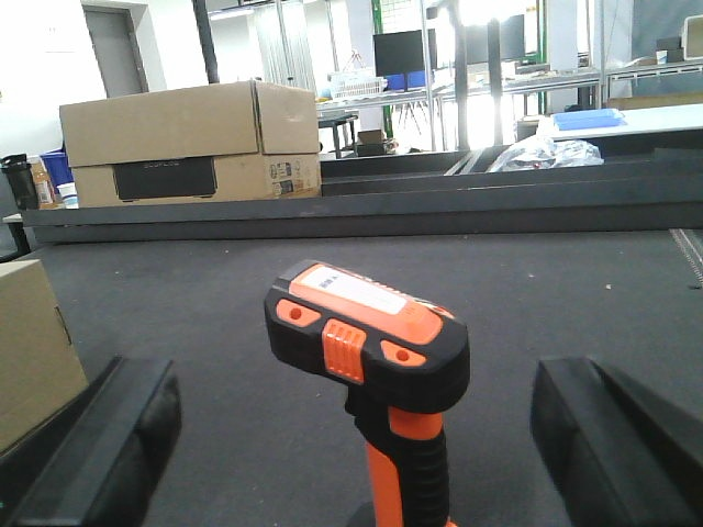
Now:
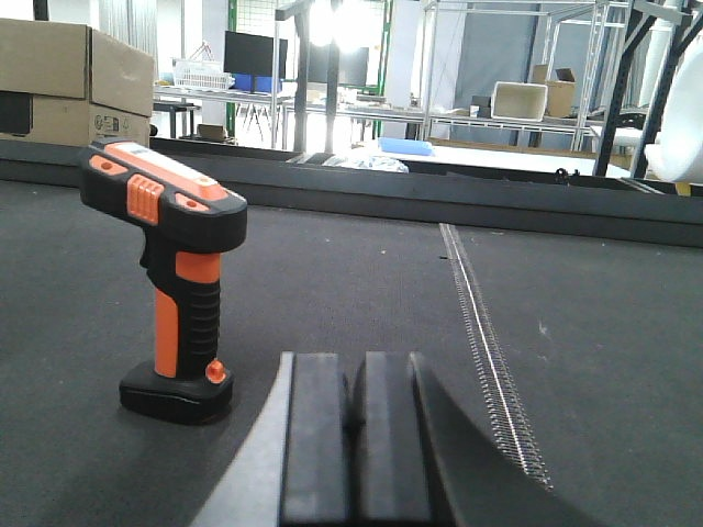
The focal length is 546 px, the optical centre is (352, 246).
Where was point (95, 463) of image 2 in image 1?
out of view
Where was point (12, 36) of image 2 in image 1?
[187, 105]
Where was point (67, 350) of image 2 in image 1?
[276, 472]
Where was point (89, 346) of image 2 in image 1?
[298, 464]
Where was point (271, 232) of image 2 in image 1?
[463, 271]
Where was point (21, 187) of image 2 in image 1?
[214, 246]
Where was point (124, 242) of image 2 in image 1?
hidden
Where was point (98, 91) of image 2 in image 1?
[269, 142]
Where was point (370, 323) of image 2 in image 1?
hidden
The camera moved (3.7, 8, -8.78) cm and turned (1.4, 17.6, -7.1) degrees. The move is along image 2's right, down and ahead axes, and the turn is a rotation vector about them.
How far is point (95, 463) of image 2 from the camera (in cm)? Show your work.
In image 1: out of view, so can't triangulate
Depth ≈ 34.3 cm
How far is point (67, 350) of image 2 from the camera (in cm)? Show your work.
In image 1: (276, 472)
Lens distortion: small
With the camera's turn undone = (276, 472) rotated by (-1.4, -17.6, 7.1) degrees = (57, 489)
Shift in y = 489 - 350 = 139 px
Pixels from centre = 489 - 246 = 243 px
Depth = (focal length * move down - pixels from centre * move ahead) / shift = (546 * 8 - 243 * (-8.78)) / 139 = (4368 - (-2133.54)) / 139 = 6501.54 / 139 = 46.8 cm
